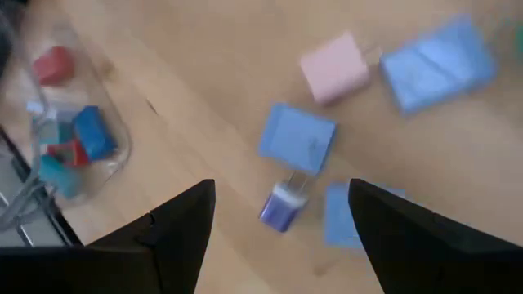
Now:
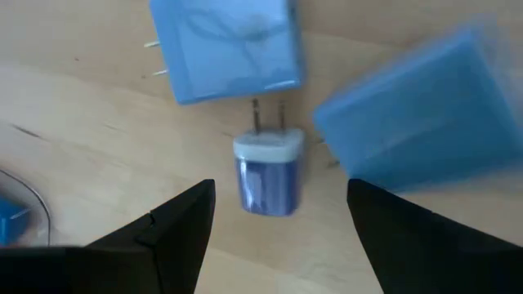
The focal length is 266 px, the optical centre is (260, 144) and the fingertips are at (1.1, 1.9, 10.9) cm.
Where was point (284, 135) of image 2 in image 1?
[299, 194]
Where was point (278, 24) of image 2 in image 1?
[323, 144]
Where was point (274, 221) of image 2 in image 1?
[270, 233]
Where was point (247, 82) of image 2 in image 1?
[295, 160]
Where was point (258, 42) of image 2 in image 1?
[310, 151]
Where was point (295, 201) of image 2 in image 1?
[287, 227]
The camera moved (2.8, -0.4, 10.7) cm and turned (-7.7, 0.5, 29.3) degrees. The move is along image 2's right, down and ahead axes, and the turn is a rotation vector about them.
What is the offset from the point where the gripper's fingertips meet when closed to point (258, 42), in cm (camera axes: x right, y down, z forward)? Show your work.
In image 1: (310, 151)
Lens distortion: small
Corrected for the turn = (310, 151) rotated by (7.7, -0.5, -29.3) degrees = (296, 92)
Shift in y = 92 - 42 = 50 px
Pixels from centre = 92 - 144 = -52 px
Depth = (focal length * move down - pixels from centre * move ahead) / shift = (266 * (-0.4) - (-52) * 10.7) / 50 = (-106.4 - (-556.4)) / 50 = 450 / 50 = 9.0 cm
Right of the camera = (x - centre x) * depth / focal length = (258 - 260) * 9.0 / 266 = -0.1 cm
Down from the camera = (y - centre y) * depth / focal length = (42 - 144) * 9.0 / 266 = -3.5 cm
From the fingertips = (right, down, depth) - fingertips = (-0.1, -3.5, 9.0) - (1.1, 1.9, 10.9) = (-1.2, -5.4, -1.9) cm
Between the fingers? no
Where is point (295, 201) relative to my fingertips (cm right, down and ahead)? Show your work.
In image 1: (287, 227)
Lens distortion: small
Corrected for the turn = (287, 227) rotated by (7.7, -0.5, -29.3) degrees = (311, 168)
Shift in y = 168 - 201 = -33 px
Pixels from centre = 168 - 144 = 24 px
Depth = (focal length * move down - pixels from centre * move ahead) / shift = (266 * (-0.4) - 24 * 10.7) / (-33) = (-106.4 - 256.8) / (-33) = -363.2 / (-33) = 11.0 cm
Right of the camera = (x - centre x) * depth / focal length = (295 - 260) * 11.0 / 266 = 1.4 cm
Down from the camera = (y - centre y) * depth / focal length = (201 - 144) * 11.0 / 266 = 2.4 cm
From the fingertips = (right, down, depth) - fingertips = (1.4, 2.4, 11.0) - (1.1, 1.9, 10.9) = (0.3, 0.5, 0.1) cm
Between the fingers? yes
